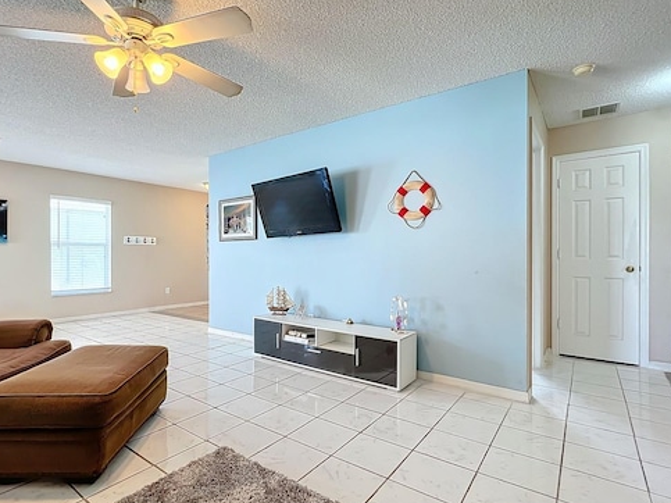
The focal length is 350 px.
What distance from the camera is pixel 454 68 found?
8.80 ft

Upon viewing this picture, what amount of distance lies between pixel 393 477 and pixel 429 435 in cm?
51

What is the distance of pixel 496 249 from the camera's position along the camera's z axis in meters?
2.84

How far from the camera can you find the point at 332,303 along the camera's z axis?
3.67 meters

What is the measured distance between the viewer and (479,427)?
2.30m

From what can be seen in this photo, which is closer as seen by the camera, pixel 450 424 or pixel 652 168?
pixel 450 424

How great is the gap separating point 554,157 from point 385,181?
2.02m

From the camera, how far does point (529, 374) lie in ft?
9.03

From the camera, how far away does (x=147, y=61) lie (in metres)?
1.74

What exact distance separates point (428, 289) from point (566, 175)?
2.16m

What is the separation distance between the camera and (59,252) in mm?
5257

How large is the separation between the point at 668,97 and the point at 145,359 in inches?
182

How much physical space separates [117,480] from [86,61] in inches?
102

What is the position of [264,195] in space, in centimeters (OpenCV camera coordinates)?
(-81, -62, 387)

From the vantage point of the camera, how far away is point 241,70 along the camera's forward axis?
256 cm

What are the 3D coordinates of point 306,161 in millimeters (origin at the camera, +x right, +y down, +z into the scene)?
(-345, -979, 3871)

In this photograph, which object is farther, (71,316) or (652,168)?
(71,316)

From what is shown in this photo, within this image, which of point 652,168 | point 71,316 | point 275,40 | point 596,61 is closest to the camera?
point 275,40

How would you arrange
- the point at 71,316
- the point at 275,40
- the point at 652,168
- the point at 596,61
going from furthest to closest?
1. the point at 71,316
2. the point at 652,168
3. the point at 596,61
4. the point at 275,40

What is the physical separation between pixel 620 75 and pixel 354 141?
6.68ft

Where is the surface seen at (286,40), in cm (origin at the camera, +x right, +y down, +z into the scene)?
(-32, -133, 223)

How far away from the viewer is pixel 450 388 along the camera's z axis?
9.71 ft
